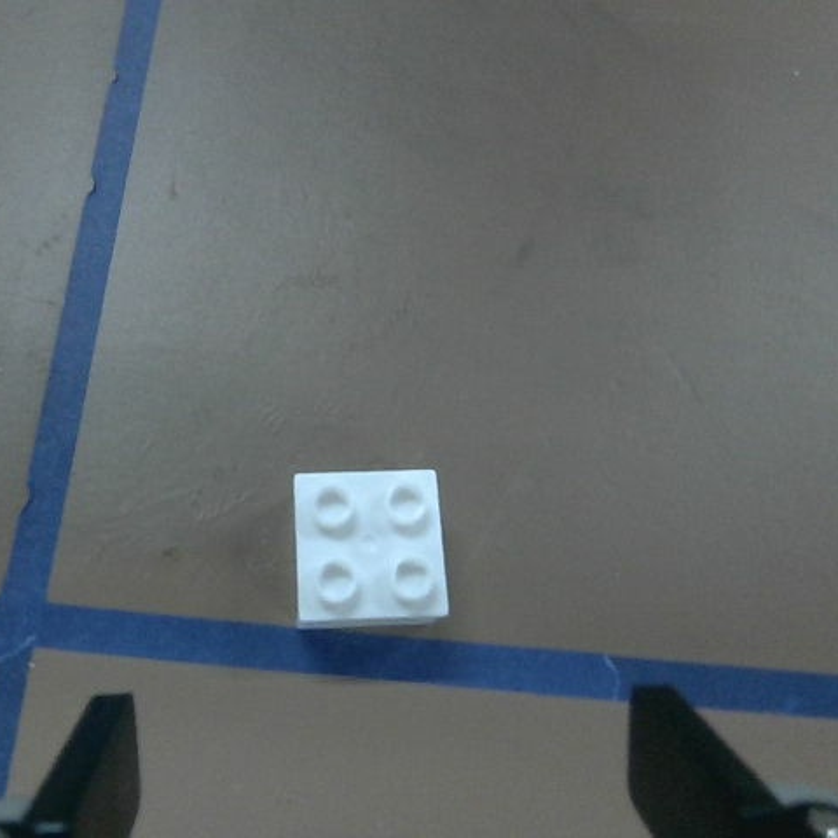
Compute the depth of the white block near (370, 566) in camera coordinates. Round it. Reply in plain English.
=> In this image, the depth of the white block near (370, 566) is roughly 7 inches.
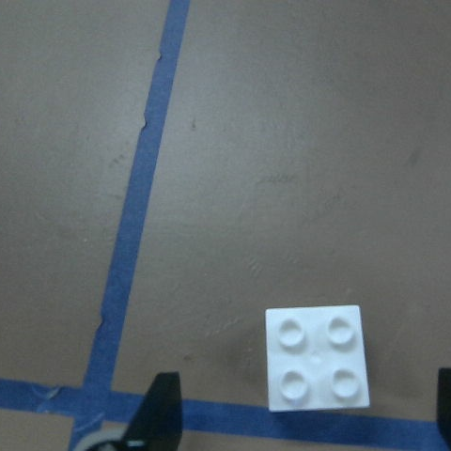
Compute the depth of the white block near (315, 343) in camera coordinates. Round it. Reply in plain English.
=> In this image, the depth of the white block near (315, 343) is roughly 6 inches.
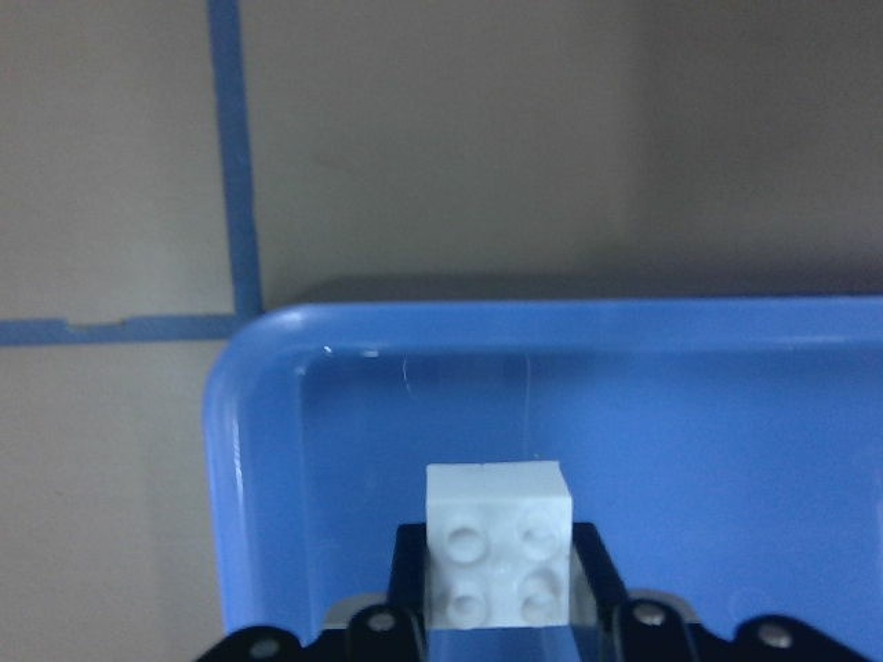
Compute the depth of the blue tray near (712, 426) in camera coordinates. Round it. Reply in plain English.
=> In this image, the depth of the blue tray near (712, 426) is roughly 9 inches.
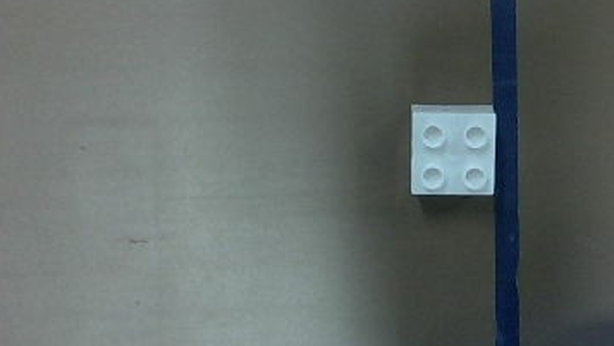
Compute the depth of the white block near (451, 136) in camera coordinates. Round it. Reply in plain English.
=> In this image, the depth of the white block near (451, 136) is roughly 12 inches.
